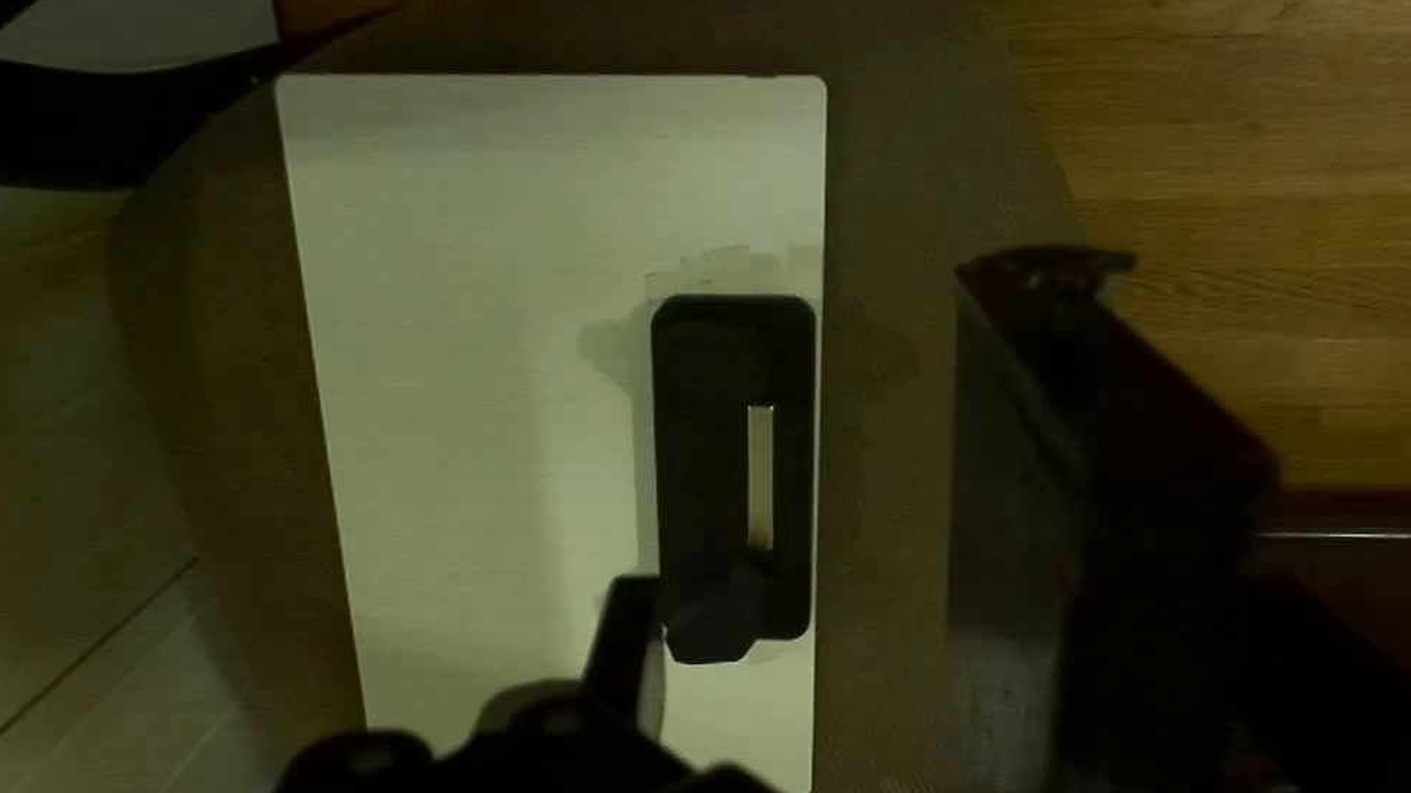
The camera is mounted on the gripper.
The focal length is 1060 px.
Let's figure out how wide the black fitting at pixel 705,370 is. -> 6.0 centimeters.
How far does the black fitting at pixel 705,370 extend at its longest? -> 13.4 centimeters.
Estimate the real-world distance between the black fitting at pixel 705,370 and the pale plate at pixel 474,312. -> 9.2 centimeters.
